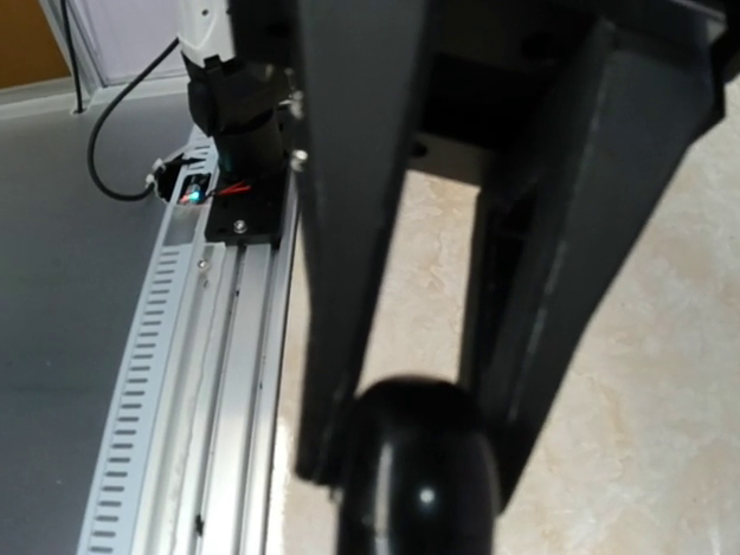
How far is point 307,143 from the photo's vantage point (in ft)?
0.267

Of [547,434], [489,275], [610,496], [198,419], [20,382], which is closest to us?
[489,275]

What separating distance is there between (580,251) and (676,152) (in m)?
0.022

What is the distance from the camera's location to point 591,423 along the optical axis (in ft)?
1.281

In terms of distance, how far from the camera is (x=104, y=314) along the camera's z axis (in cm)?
48.8

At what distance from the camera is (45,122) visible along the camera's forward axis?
695mm

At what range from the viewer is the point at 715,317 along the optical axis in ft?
1.416

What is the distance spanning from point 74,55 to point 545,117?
2.314 ft

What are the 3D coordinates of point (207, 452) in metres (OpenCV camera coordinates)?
(-0.112, 0.122, 0.403)

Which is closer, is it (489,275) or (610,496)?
(489,275)

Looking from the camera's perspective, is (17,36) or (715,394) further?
(17,36)

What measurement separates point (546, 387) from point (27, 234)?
61.0cm

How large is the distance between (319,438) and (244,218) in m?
0.469

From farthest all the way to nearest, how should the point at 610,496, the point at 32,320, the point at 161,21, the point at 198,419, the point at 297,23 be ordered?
the point at 161,21 → the point at 32,320 → the point at 198,419 → the point at 610,496 → the point at 297,23

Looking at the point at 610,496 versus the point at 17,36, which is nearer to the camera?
the point at 610,496

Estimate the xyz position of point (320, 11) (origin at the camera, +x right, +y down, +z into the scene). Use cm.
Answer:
(-0.7, -3.6, 7.8)

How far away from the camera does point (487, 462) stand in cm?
7.6

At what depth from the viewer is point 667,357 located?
1.361 ft

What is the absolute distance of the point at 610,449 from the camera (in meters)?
0.377

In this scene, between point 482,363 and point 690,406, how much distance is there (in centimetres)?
36.1

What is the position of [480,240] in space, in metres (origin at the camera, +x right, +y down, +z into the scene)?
(0.023, -0.008, 0.127)

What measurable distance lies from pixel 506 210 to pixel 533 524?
0.983 feet

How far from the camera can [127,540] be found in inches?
14.37
